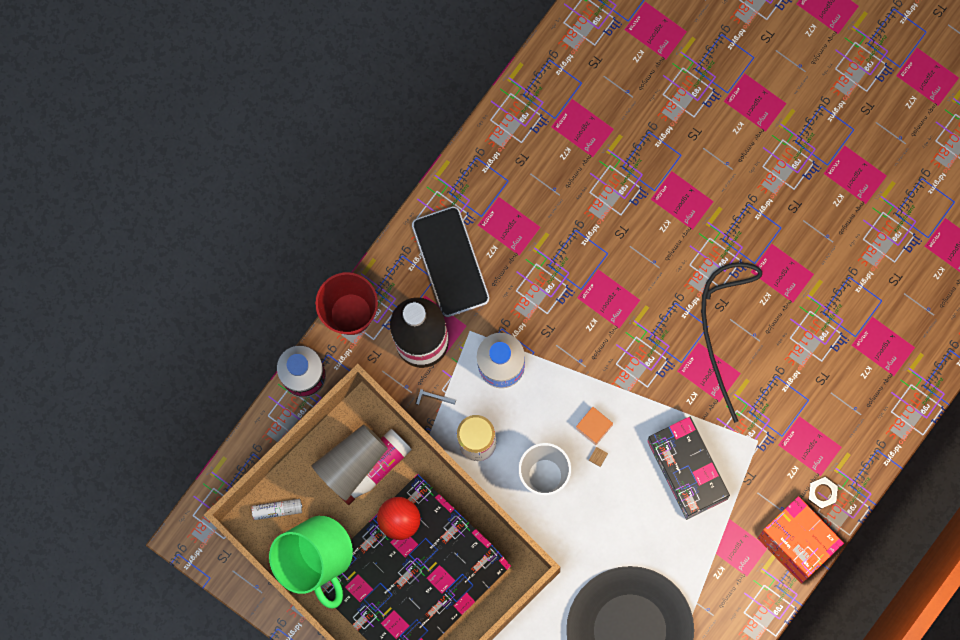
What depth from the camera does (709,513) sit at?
5.272 m

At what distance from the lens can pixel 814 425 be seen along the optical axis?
17.345ft

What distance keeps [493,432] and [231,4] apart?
1.425 m

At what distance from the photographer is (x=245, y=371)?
245.78 inches

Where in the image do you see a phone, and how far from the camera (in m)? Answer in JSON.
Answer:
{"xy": [450, 261], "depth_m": 5.320}

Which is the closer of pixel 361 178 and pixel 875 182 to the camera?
pixel 875 182

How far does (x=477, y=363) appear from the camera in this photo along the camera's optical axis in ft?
17.127

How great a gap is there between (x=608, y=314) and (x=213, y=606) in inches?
46.60

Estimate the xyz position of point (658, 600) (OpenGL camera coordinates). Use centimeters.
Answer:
(25.2, -39.6, -525.0)

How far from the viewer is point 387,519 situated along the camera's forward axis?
5.142m

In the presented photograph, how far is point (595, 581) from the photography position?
524.3 centimetres

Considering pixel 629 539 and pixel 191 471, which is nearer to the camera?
pixel 629 539

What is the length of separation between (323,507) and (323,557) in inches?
7.13

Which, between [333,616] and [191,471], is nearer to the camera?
[333,616]

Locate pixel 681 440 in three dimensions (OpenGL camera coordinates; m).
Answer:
(0.282, -0.169, -5.209)

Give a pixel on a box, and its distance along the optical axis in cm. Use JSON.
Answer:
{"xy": [688, 468], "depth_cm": 520.3}

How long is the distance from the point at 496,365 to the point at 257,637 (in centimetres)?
117.4

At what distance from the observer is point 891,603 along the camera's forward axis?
19.998ft

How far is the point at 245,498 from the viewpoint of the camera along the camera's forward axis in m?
5.285
